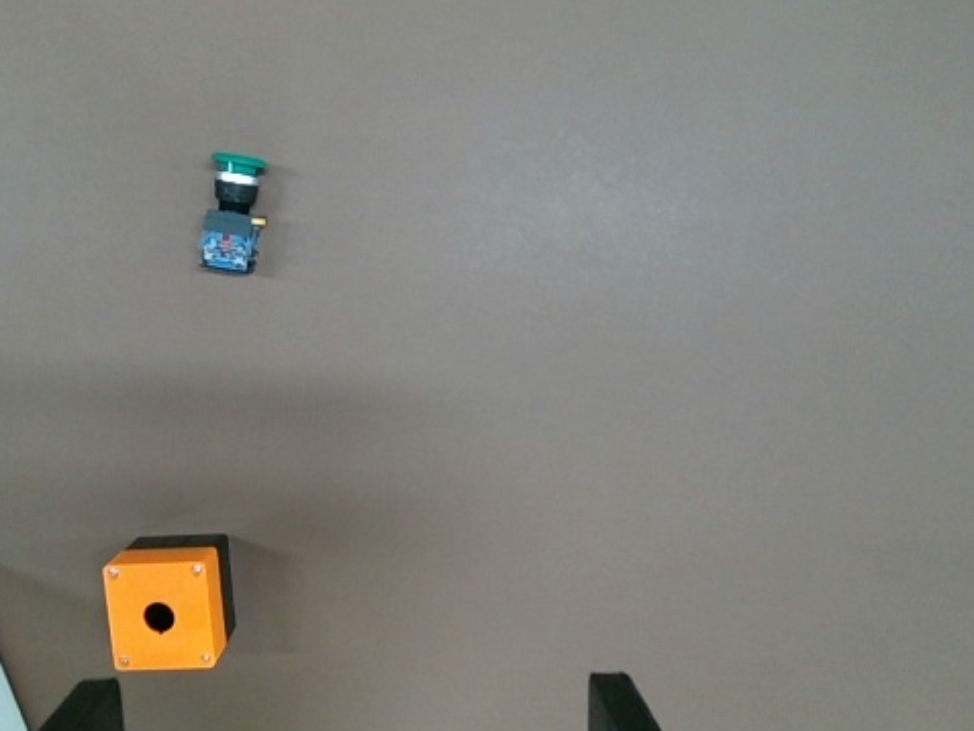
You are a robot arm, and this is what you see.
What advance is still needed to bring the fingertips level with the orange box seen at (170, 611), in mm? Around 381 millimeters forward.
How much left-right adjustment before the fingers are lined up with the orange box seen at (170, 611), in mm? 154 millimeters left.
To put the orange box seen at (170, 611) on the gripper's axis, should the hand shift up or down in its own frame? It's down.
